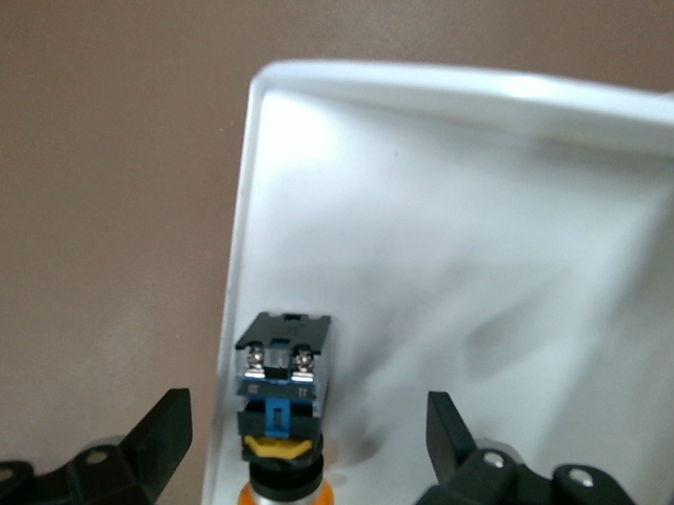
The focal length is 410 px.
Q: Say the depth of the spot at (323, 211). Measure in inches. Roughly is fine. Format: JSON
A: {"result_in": 8}
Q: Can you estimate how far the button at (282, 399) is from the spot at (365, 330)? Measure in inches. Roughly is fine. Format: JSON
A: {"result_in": 2}
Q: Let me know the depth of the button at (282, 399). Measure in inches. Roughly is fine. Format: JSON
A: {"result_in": 7}
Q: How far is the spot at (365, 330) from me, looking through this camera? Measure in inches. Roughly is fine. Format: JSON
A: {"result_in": 8}
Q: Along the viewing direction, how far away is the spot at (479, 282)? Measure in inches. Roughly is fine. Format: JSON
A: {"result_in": 8}
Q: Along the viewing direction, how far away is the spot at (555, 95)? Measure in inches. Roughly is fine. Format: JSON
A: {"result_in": 5}
